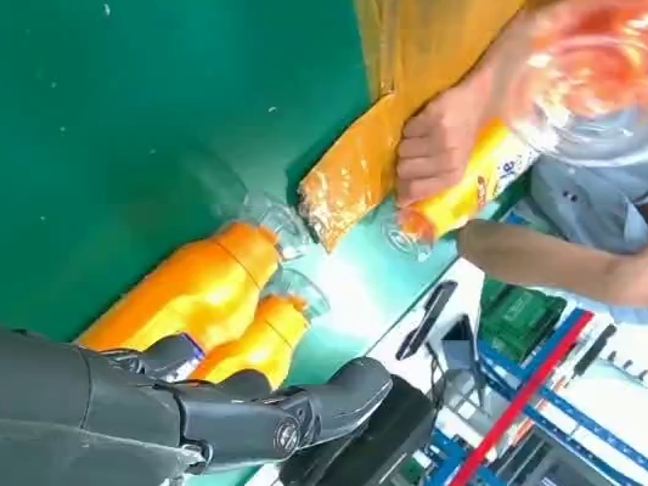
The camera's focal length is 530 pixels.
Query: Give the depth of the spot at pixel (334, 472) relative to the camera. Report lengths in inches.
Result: approx. 36.1 in
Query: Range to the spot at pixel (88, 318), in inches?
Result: approx. 14.4 in
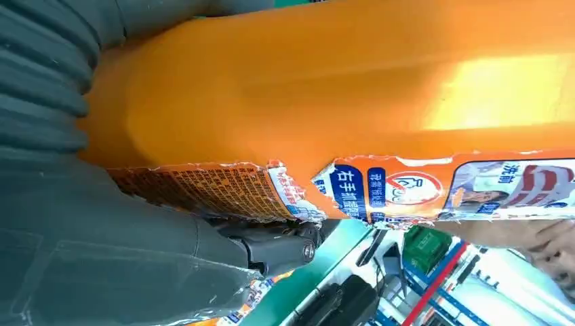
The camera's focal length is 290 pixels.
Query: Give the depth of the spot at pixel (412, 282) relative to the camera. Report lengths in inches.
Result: approx. 107.5 in
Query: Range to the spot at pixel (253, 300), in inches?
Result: approx. 17.8 in
